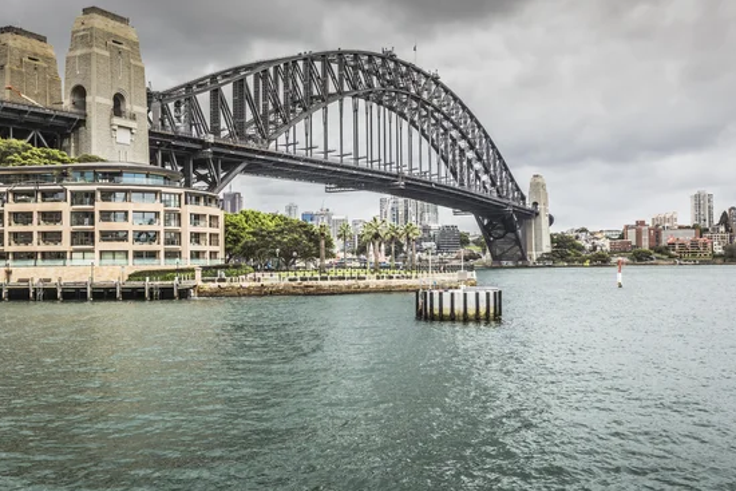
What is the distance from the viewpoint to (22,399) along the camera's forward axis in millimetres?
24310

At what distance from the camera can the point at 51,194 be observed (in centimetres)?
7559

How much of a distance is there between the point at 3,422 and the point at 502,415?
59.3 feet

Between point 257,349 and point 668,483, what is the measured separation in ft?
79.6

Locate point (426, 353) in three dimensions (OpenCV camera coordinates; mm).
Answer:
(3412, 6368, 35799)

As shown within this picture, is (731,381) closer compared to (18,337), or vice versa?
(731,381)

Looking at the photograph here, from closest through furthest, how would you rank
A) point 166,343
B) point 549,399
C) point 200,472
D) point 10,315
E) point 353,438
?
1. point 200,472
2. point 353,438
3. point 549,399
4. point 166,343
5. point 10,315

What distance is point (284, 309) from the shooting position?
196ft

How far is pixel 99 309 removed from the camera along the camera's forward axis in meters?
57.7

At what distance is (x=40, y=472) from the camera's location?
16.8m

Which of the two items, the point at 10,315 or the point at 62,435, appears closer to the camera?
the point at 62,435

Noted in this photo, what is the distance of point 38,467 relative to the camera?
17.2 metres

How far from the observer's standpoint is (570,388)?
27747mm

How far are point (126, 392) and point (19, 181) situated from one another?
62.5m

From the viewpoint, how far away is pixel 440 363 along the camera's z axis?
33.0 meters

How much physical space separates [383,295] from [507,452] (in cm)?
5942

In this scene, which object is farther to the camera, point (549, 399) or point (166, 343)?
point (166, 343)

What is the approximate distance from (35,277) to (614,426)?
6962cm

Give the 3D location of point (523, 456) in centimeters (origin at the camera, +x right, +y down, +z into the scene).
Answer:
(478, 650, 1877)

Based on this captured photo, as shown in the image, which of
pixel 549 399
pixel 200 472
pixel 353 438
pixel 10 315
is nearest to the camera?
pixel 200 472

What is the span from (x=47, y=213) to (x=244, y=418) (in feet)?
212

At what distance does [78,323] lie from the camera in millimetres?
47179

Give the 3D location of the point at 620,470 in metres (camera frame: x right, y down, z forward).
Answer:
(7.31, 6.52, 17.76)
